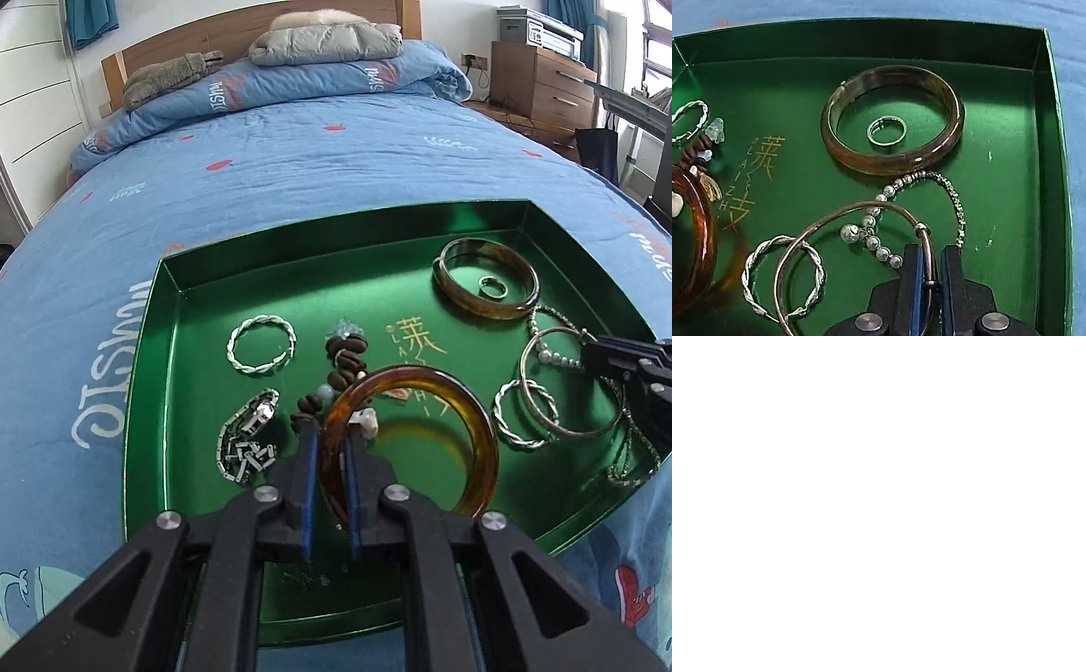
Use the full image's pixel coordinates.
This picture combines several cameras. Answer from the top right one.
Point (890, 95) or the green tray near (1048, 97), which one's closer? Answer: the green tray near (1048, 97)
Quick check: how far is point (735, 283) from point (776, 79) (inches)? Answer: 5.6 inches
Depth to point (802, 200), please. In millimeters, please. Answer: 167 millimeters
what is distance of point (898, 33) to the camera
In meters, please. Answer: 0.203 meters
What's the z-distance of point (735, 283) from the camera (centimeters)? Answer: 14.6 centimeters
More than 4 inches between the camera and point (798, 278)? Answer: yes
